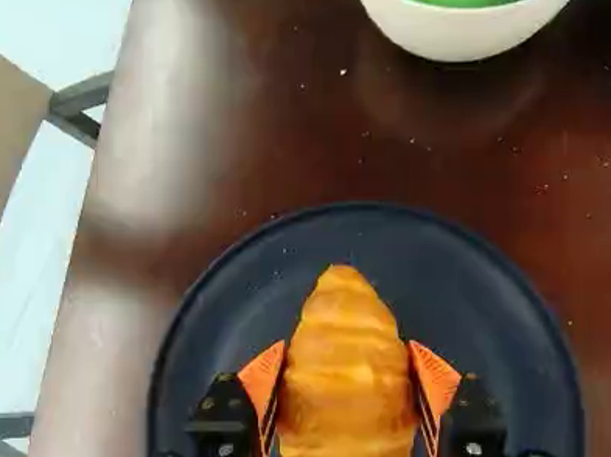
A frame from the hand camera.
The croissant at pixel column 342, row 448 is it farther from camera than the dark plate at pixel column 459, row 274?
Answer:
No
What's the depth of the surface at column 289, row 136 in this frame (metres)?
Answer:
0.299 m
Identify whichever of the surface at column 39, row 288 and the surface at column 478, row 97 lies farther from the camera.
Answer:
The surface at column 39, row 288
Tell me the distance from the viewpoint to the surface at column 406, row 451. In metres, please.
Answer:
0.146 m
